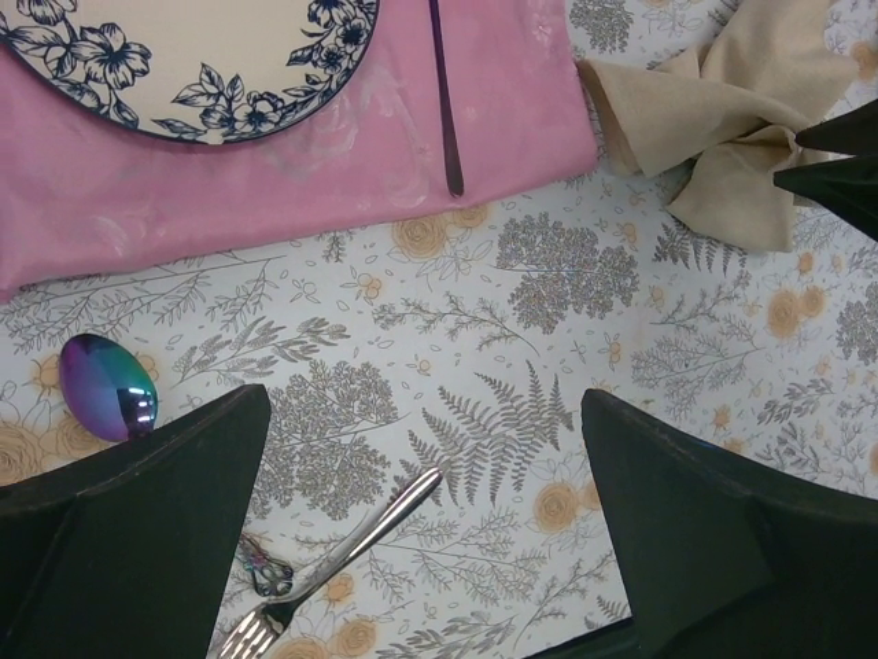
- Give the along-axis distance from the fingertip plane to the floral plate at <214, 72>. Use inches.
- 9.2 in
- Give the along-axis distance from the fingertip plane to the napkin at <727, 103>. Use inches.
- 10.2 in
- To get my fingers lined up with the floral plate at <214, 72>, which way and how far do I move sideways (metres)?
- 0.124 m left
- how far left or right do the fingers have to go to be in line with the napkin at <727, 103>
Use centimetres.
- 19.6 cm right
